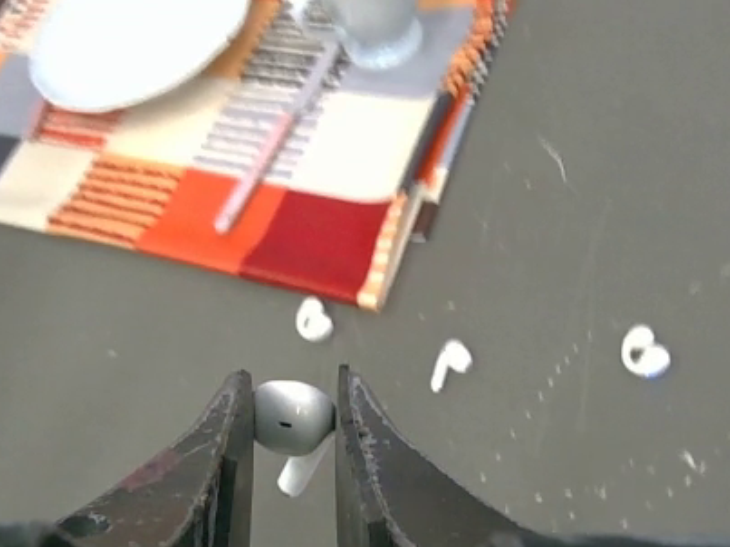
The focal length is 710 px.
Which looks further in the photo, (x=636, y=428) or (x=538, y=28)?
(x=538, y=28)

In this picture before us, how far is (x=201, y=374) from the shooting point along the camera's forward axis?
46.8 cm

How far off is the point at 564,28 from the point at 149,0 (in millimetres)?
375

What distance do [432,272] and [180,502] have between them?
0.400 metres

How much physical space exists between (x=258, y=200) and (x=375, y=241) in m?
0.106

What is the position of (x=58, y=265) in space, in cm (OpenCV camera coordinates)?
(-24.1, -0.7, 54.3)

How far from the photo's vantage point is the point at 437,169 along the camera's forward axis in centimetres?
50.6

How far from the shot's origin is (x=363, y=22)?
21.14 inches

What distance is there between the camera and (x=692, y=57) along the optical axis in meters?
0.524

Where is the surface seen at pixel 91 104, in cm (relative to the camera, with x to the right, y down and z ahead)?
(-22.9, -14.2, 58.1)

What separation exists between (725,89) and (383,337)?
29.2 cm

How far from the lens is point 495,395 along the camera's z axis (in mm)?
422

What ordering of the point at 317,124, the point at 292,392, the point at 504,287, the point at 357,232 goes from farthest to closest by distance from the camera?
the point at 317,124 > the point at 357,232 > the point at 504,287 > the point at 292,392

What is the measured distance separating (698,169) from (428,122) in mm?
181

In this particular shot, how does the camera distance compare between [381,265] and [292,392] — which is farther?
[381,265]

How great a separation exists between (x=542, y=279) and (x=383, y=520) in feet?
1.295

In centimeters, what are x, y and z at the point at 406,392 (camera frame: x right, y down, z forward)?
(2.5, 7.2, 43.4)

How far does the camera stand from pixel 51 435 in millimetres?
466

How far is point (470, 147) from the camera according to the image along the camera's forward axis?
52.2 centimetres

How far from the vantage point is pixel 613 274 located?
0.448m

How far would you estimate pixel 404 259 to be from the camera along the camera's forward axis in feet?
1.583

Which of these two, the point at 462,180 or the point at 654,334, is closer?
the point at 654,334

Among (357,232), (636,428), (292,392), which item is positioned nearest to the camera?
(292,392)
